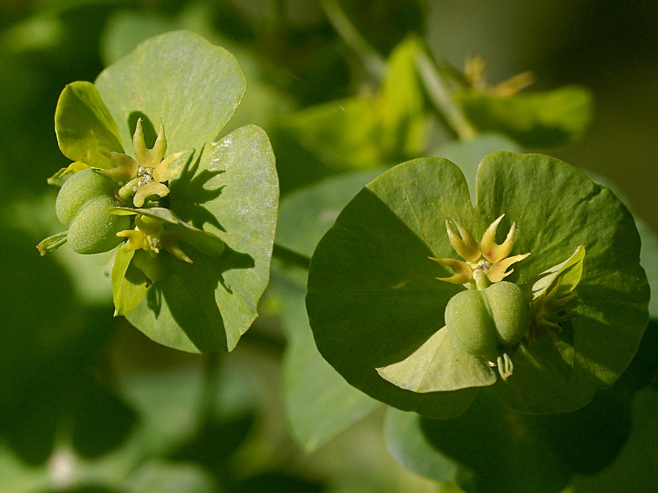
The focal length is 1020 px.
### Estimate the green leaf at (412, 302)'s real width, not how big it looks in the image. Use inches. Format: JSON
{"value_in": 0.6}

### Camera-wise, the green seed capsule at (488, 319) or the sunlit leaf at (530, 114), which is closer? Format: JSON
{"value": "green seed capsule"}

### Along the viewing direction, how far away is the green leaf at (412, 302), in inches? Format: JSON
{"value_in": 1.8}

